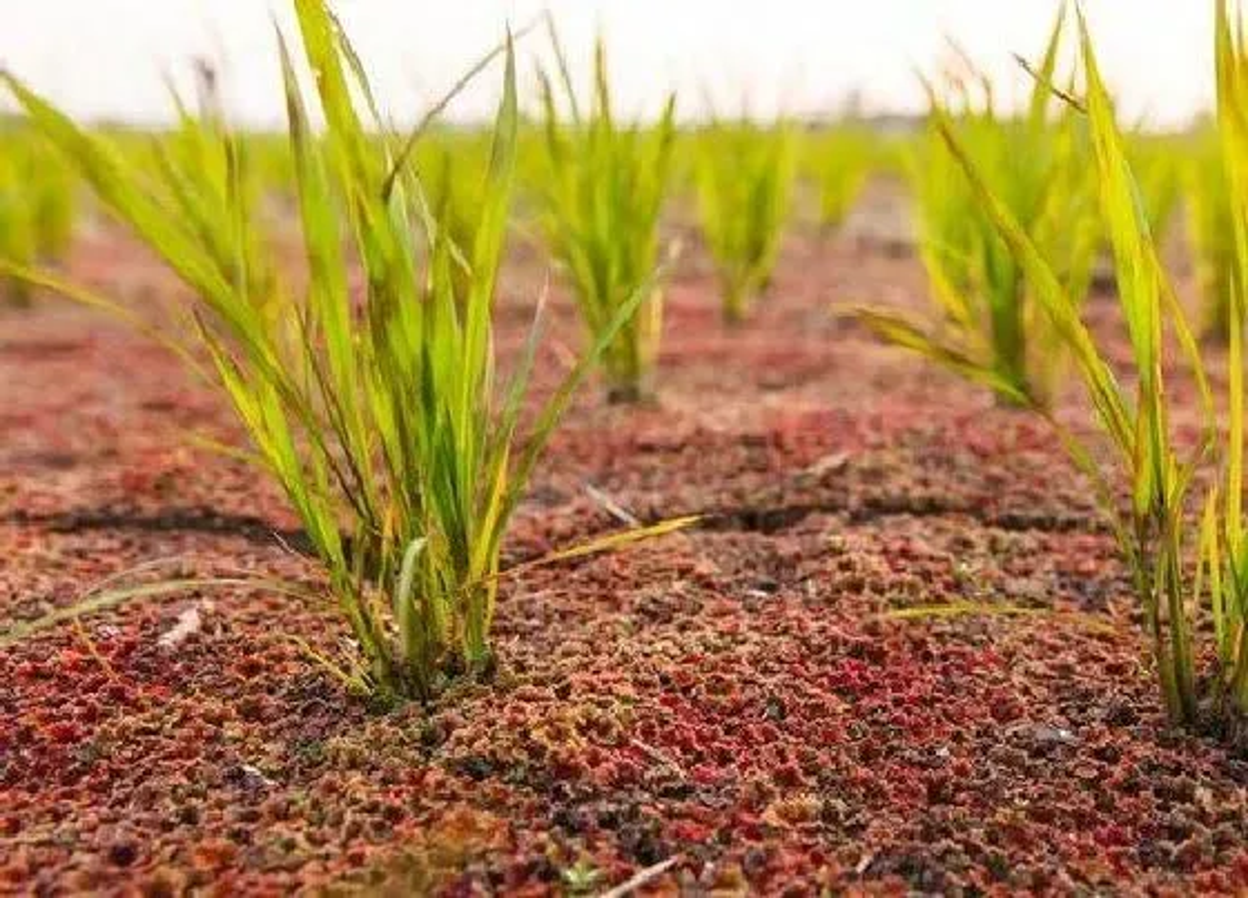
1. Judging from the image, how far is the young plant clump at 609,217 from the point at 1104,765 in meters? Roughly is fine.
about 0.8 m
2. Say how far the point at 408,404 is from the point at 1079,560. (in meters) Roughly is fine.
about 0.6 m
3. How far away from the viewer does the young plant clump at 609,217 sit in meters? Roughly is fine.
about 2.0 m
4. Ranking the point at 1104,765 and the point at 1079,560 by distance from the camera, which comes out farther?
the point at 1079,560
